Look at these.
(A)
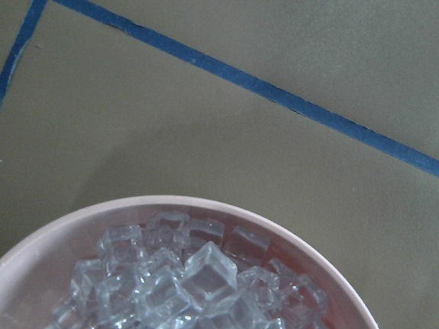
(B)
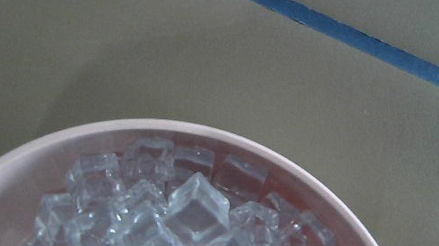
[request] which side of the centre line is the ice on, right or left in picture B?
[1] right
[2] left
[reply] [2]
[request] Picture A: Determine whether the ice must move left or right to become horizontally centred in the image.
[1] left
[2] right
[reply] [2]
